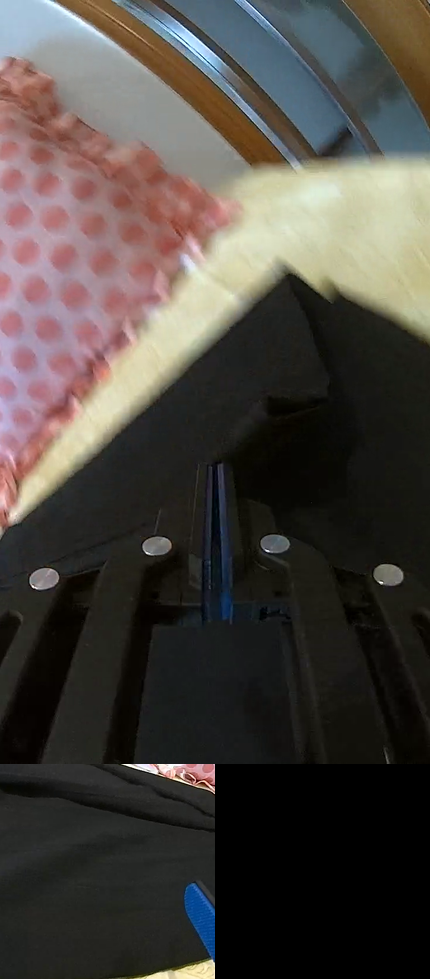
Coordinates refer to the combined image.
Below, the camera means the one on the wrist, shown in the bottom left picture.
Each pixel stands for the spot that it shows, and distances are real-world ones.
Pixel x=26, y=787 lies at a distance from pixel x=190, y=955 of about 222 millimeters.
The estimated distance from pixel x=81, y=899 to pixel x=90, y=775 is 183 millimeters.
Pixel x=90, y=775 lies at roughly 286 millimeters from the camera.
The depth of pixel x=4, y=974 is 115 millimeters.
